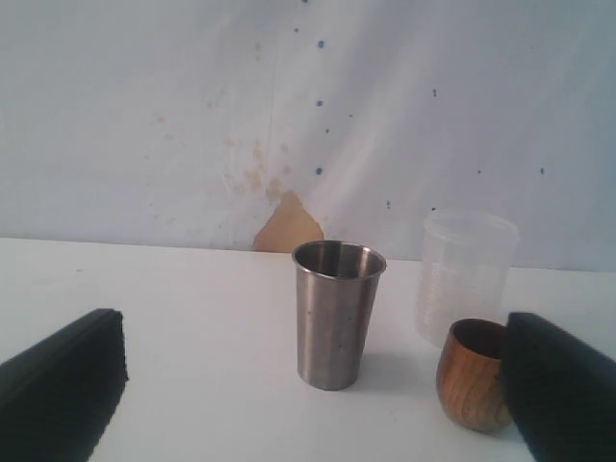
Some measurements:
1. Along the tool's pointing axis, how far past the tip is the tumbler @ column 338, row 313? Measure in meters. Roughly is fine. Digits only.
0.25
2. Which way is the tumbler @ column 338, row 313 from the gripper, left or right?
right
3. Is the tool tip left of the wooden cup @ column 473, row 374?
yes
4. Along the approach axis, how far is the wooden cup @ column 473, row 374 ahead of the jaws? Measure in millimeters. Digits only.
216
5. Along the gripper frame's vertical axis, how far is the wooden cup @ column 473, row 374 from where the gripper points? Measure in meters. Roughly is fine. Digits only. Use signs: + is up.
-0.19
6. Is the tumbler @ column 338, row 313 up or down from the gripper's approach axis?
down
